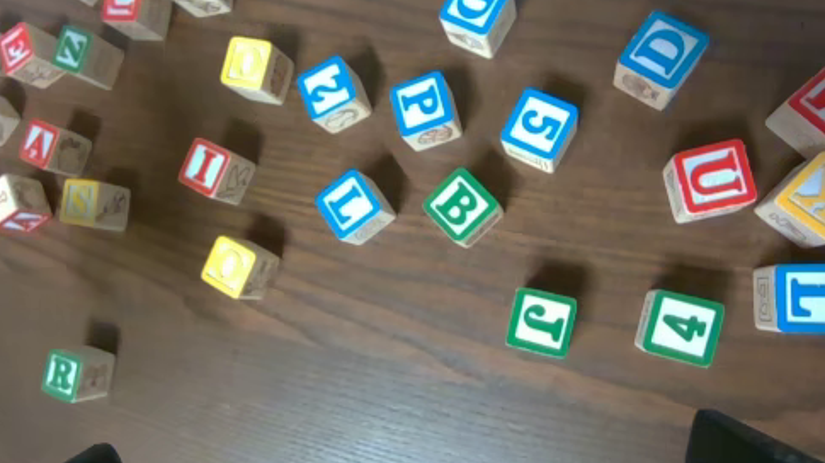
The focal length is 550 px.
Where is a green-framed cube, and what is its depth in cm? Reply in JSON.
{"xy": [546, 310], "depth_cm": 27.4}
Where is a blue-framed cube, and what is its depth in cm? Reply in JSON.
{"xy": [667, 46], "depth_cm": 26.3}
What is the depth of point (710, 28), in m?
0.286
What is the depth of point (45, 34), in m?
0.406
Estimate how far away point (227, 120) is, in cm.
37.3
